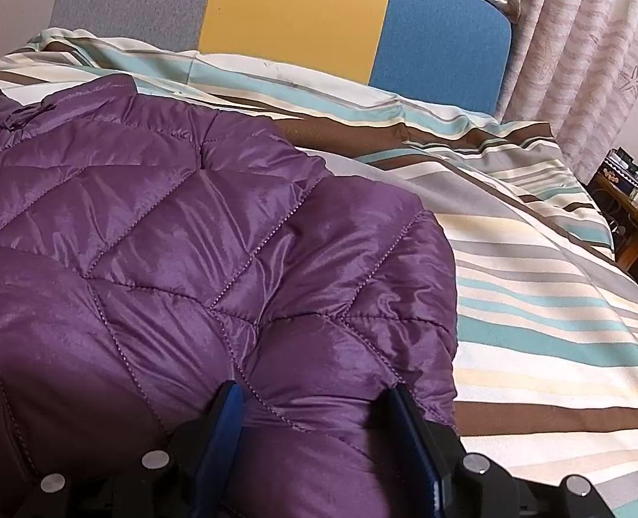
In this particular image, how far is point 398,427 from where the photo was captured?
92 millimetres

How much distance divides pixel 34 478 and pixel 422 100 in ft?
3.019

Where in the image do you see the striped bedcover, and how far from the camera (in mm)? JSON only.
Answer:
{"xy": [578, 324], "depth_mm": 204}

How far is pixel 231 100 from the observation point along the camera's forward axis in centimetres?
60.1

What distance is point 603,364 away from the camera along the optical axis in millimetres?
188

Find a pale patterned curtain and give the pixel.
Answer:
(595, 19)

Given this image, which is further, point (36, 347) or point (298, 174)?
point (298, 174)

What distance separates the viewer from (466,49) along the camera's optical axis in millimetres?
756

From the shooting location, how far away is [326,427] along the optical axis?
9.8cm

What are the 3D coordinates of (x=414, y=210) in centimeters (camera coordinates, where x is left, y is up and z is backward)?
(-4.6, 2.4, -17.0)

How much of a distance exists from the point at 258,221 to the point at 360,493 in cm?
10.8

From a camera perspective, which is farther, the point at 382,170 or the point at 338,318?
the point at 382,170

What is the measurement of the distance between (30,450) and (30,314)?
4.5 centimetres

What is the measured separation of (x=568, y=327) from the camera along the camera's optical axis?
0.668 ft

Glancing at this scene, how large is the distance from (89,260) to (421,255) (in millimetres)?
132

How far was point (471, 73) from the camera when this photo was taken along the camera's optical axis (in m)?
0.791

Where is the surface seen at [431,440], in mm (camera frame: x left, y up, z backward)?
(-29, -45, -80)

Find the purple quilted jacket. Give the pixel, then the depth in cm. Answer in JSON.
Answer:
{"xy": [90, 277], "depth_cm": 11.2}

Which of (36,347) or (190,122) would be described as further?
(190,122)

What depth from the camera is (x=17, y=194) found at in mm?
129
